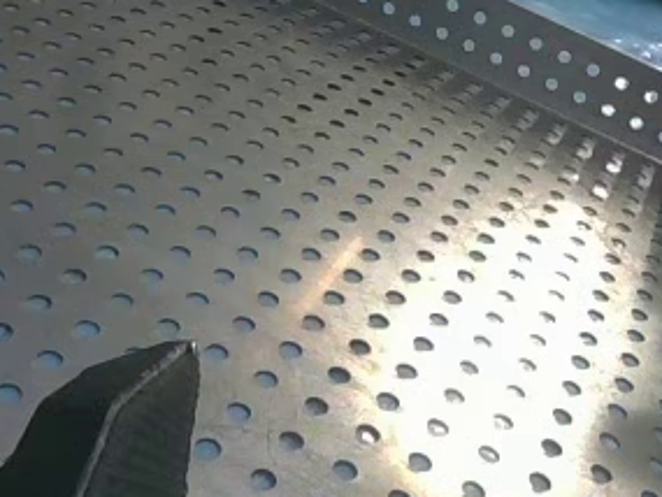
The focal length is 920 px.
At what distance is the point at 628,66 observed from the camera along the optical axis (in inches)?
16.44

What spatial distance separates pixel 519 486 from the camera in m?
0.227

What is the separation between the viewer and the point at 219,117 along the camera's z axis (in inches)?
13.14

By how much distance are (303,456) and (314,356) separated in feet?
0.119

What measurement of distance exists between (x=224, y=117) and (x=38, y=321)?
132mm

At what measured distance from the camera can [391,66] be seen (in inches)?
16.59

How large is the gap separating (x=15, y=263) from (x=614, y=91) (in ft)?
0.957

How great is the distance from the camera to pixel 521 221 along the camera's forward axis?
0.341 meters

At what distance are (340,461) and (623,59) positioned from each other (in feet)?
0.915

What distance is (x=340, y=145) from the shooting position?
347 millimetres

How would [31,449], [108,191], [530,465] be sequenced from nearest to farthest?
1. [31,449]
2. [530,465]
3. [108,191]

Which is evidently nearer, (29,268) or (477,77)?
(29,268)

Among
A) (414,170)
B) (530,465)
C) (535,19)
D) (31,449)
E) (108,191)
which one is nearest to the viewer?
(31,449)

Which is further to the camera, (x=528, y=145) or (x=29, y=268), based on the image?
(x=528, y=145)

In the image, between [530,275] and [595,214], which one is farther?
[595,214]

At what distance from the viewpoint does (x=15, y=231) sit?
25.0 centimetres

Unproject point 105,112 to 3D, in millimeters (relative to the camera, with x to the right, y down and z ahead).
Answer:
(-76, -46, 312)

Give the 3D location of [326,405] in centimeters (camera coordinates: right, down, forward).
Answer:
(-0.1, 4.1, 23.0)

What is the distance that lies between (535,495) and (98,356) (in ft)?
0.376

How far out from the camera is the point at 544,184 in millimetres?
371

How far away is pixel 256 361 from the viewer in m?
0.237

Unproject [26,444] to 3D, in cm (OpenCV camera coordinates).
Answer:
(-2.6, 1.7, 7.7)

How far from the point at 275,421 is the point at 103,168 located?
4.33 inches
